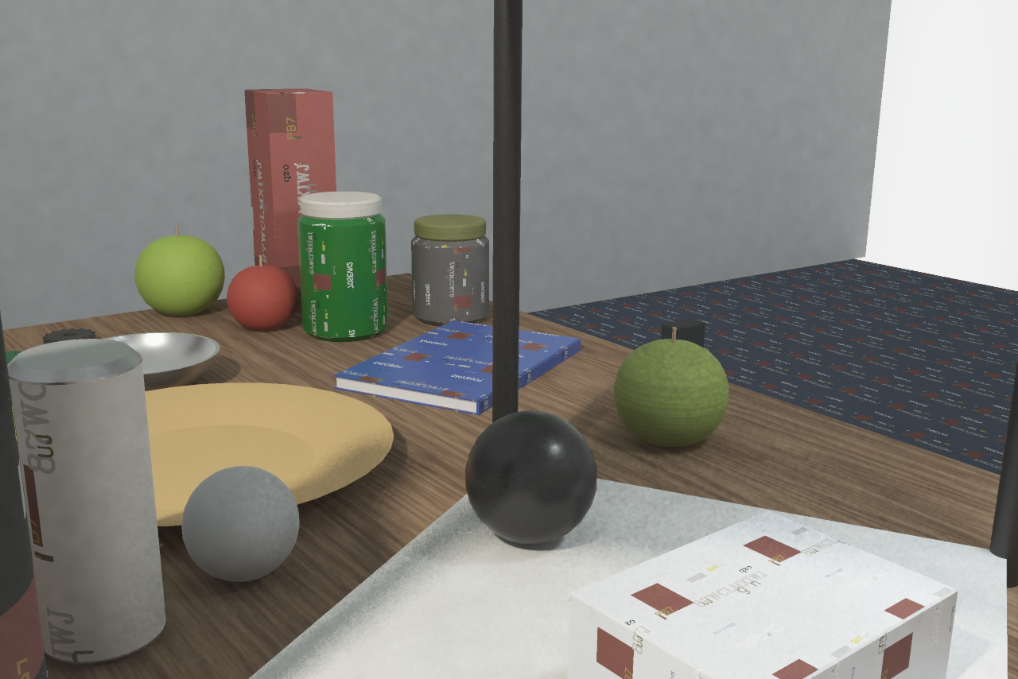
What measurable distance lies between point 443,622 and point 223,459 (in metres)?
0.260

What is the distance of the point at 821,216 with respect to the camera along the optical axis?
5.298 metres

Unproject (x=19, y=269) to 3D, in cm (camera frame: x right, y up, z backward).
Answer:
(-150.1, 21.6, -323.2)

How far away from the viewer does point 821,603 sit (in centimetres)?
39.2

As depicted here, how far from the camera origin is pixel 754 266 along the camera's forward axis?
5102 mm

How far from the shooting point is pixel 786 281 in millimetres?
4999

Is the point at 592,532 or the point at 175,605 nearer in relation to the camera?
the point at 175,605

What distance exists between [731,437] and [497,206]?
25.0cm

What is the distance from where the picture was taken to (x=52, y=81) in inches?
124.54

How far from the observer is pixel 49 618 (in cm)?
44.7

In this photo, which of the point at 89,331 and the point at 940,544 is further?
the point at 89,331

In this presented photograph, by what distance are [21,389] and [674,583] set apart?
26.8 centimetres

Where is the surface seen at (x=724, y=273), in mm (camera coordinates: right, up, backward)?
(1023, 311, -4997)

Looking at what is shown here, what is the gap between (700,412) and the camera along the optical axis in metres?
0.670

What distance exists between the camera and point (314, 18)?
3.575 meters

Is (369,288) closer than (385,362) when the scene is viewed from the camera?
No

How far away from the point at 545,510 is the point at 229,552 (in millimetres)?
151
